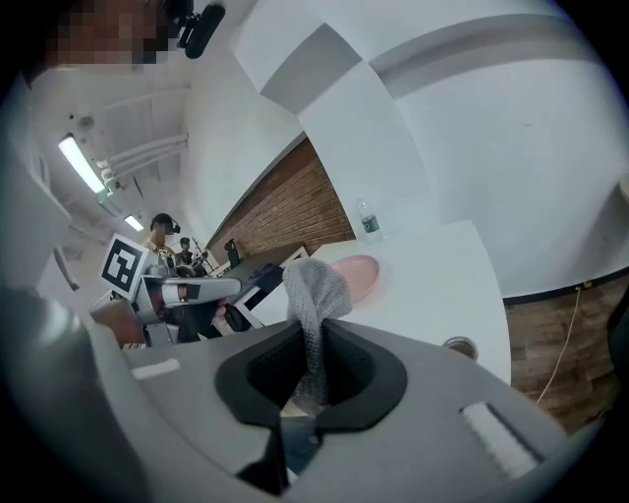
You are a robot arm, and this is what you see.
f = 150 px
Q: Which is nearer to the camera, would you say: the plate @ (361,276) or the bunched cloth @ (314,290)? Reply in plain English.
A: Pretty sure it's the bunched cloth.
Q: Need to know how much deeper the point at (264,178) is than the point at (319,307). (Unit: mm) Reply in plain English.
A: The gap is 1141 millimetres.
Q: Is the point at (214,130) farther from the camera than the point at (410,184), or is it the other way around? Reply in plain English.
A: the point at (214,130)
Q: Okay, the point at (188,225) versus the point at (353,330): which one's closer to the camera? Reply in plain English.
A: It's the point at (353,330).
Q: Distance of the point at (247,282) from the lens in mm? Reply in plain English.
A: 1070 millimetres from the camera.
